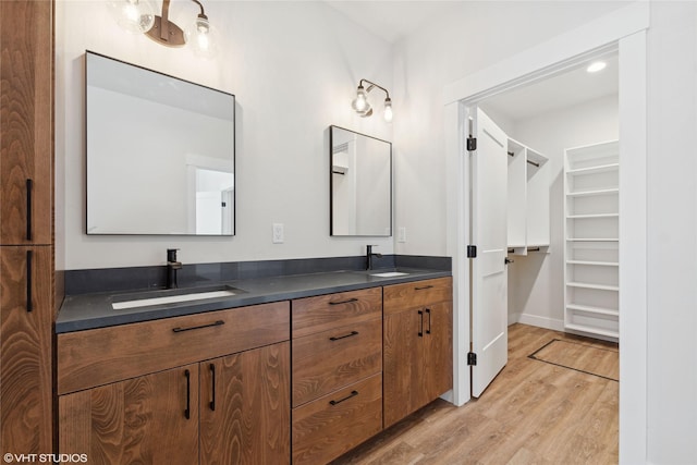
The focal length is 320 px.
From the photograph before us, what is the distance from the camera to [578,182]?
3.72 metres

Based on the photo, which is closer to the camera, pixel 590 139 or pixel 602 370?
pixel 602 370

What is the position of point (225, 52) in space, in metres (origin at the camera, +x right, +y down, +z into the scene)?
(-0.68, -1.00, 1.76)

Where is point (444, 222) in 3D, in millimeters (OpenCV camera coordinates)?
(687, -70, 2254)

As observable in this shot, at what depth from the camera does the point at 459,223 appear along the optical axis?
217cm

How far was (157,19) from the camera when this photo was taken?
152 cm

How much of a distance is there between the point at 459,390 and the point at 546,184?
2.92 meters

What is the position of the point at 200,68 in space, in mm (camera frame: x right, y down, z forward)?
(-784, -873, 1679)

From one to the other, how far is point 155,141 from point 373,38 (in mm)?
1862

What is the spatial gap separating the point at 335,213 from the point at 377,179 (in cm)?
51

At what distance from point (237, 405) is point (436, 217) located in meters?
1.72

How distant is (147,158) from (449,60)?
2.02m

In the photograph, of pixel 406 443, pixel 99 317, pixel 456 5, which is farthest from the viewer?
pixel 456 5

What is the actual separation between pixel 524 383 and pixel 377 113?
2408 millimetres

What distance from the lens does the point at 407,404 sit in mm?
1881

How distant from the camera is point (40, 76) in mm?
894

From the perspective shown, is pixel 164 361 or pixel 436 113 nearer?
pixel 164 361

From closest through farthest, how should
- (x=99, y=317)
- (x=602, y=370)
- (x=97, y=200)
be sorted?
(x=99, y=317) < (x=97, y=200) < (x=602, y=370)

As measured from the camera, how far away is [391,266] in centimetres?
260

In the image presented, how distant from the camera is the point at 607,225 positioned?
3.47m

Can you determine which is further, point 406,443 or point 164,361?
point 406,443

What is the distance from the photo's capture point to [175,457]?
42.4 inches

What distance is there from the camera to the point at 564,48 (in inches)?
65.7
